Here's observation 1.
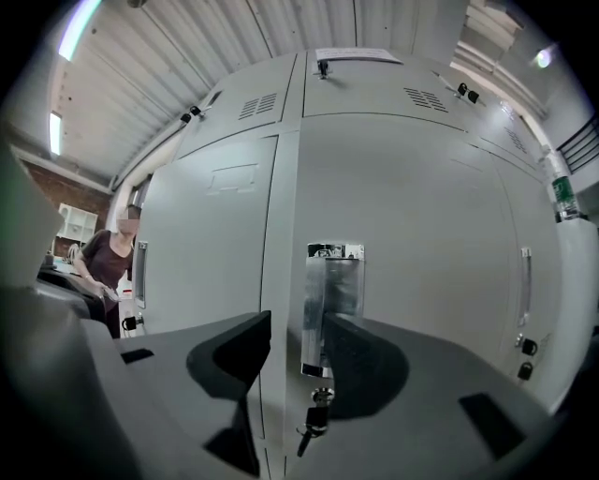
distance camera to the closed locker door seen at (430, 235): 9.6 centimeters
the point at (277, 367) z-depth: 10.6 centimeters
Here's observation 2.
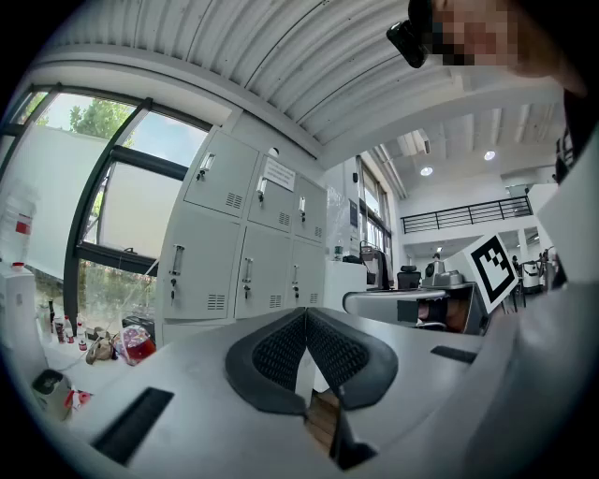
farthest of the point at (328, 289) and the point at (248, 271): the point at (328, 289)
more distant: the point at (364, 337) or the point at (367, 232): the point at (367, 232)
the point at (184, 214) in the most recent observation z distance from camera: 45.1 centimeters
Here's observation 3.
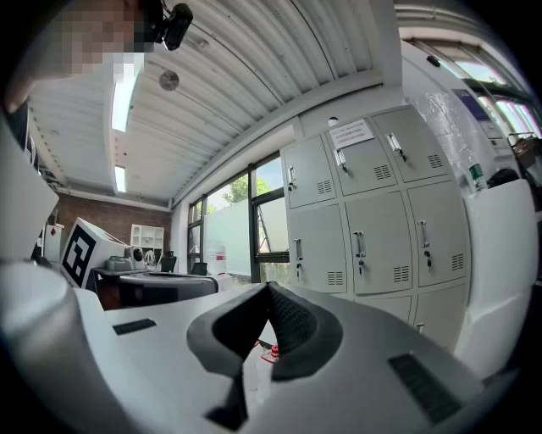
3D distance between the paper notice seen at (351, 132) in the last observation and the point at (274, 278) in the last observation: 175.3 centimeters
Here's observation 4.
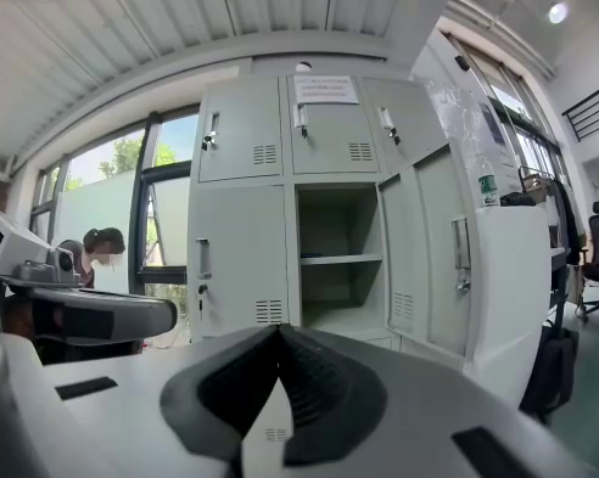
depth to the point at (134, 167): 124.9 centimeters
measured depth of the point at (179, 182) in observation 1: 18.5 centimeters
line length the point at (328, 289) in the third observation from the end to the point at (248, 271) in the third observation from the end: 57.5 centimeters
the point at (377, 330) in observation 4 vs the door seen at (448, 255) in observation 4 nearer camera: the door seen at (448, 255) in observation 4
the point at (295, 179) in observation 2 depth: 88.9 centimeters
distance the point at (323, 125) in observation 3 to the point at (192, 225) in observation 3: 348.1 centimeters
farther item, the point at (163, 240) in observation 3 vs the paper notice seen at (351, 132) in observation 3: the point at (163, 240) in observation 3
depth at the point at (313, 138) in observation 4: 52.1 centimeters
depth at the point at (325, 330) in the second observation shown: 8.3 centimeters
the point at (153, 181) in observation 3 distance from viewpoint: 244.8 centimeters
